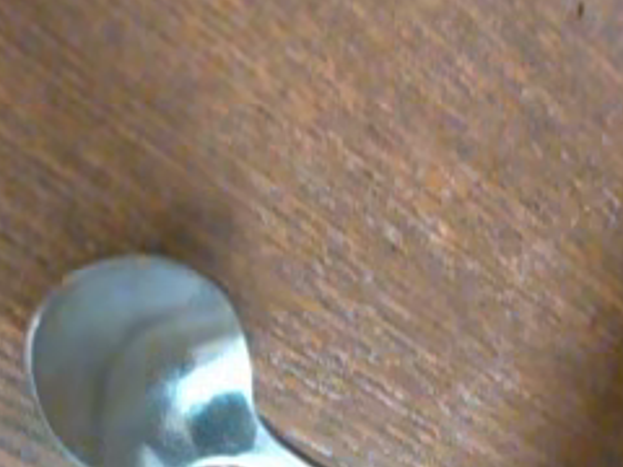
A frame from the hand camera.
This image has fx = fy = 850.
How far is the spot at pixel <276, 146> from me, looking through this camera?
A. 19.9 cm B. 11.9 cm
B. 11.9 cm
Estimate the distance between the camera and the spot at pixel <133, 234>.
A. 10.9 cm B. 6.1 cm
A. 10.9 cm
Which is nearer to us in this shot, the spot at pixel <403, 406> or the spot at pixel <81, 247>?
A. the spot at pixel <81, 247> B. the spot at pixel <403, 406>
A. the spot at pixel <81, 247>
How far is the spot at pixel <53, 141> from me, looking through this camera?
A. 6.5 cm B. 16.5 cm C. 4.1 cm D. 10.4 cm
D. 10.4 cm
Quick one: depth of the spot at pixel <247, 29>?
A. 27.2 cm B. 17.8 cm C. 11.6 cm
C. 11.6 cm
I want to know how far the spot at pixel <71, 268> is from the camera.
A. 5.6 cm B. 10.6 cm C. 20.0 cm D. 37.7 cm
B. 10.6 cm
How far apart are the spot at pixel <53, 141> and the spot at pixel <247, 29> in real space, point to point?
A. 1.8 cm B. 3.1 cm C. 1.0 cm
B. 3.1 cm
